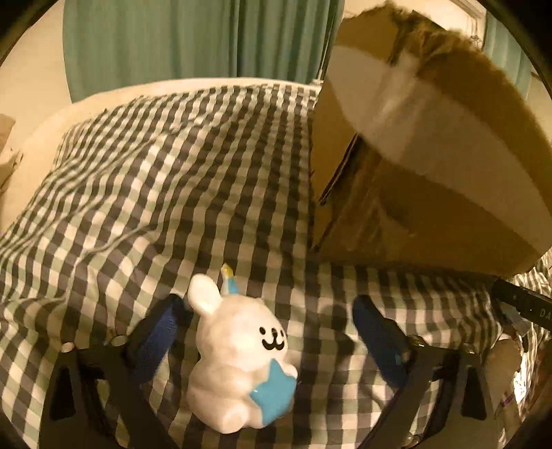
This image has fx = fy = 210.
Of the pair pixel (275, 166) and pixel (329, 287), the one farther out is pixel (275, 166).
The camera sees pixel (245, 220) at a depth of 5.9 in.
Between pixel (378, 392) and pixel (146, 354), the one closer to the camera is pixel (146, 354).
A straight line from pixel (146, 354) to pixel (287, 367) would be 2.2 in long.
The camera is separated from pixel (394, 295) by 4.9 in.
